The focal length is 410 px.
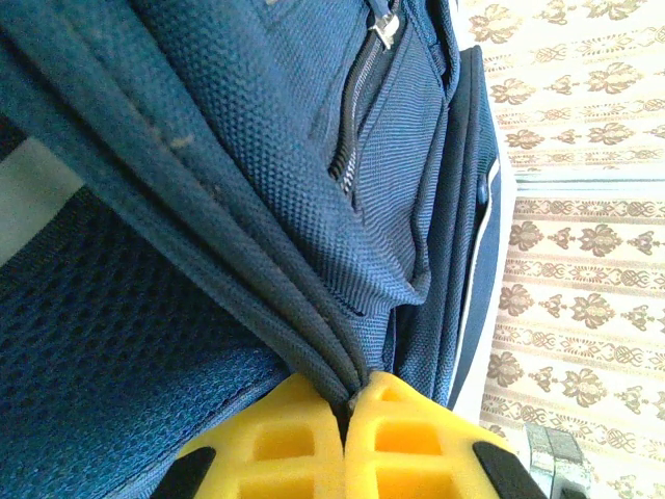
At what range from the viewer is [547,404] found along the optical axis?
73.2 centimetres

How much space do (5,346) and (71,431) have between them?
0.025m

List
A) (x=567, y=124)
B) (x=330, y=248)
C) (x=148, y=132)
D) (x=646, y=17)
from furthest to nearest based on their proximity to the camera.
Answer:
1. (x=567, y=124)
2. (x=646, y=17)
3. (x=330, y=248)
4. (x=148, y=132)

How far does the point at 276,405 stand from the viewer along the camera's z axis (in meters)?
0.077

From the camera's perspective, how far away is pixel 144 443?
0.102 meters

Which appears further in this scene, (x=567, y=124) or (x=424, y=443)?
(x=567, y=124)

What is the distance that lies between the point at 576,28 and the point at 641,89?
0.158 m

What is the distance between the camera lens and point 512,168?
855 millimetres

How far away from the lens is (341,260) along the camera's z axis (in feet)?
0.334

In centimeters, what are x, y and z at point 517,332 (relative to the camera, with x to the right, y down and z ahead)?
(36.2, 16.3, 80.2)

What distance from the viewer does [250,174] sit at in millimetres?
84

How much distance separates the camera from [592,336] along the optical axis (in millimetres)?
732

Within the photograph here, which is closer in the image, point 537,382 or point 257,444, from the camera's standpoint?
point 257,444

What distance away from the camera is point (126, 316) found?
103 mm

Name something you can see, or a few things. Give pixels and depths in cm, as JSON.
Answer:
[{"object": "backpack", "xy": [209, 157], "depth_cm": 7.5}]

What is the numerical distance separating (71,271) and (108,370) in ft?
0.086

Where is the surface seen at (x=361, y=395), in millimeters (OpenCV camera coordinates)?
(5, 29, 80)

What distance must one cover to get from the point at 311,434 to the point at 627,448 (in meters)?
0.811
